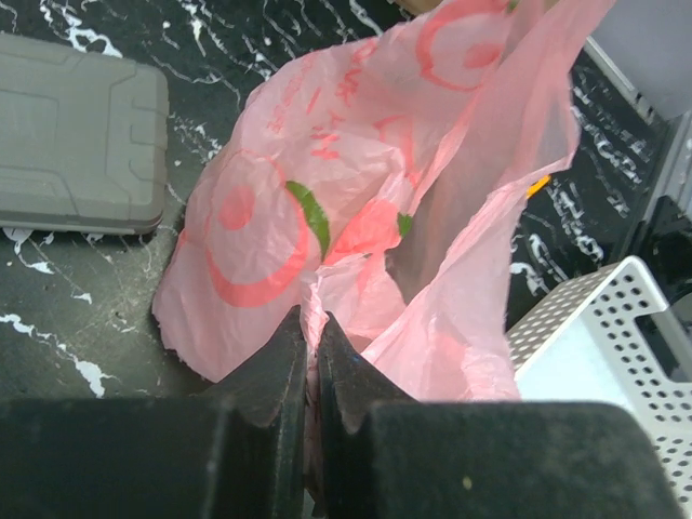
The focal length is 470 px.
Please report the distance between the lens and the point at column 553, row 407. Use mm. Tell me briefly.
I'd estimate 35 mm.
How far away from the viewer does the point at column 523, row 362 sit (mm)? Tell me briefly.
Its depth is about 374 mm.
Hey, which is nearer the camera, the point at column 623, row 24 or the point at column 690, row 437? Tell me briefly.
It's the point at column 690, row 437.
Which is closer to the camera if you compare the point at column 590, row 287 and the point at column 535, row 460? Tell me briefly.
The point at column 535, row 460.
Please estimate how far the point at column 523, row 362 lies from the point at column 553, row 407. Use mm. Tell me briefly.
I'd say 368 mm.
What's the distance to the point at column 182, row 420 from the camera position (mm)? Tell me briefly.
32 mm from the camera.
How far apart, point to point, are the point at column 590, row 287 and the point at column 182, row 420 (mm)? Tell me briefly.
~487 mm
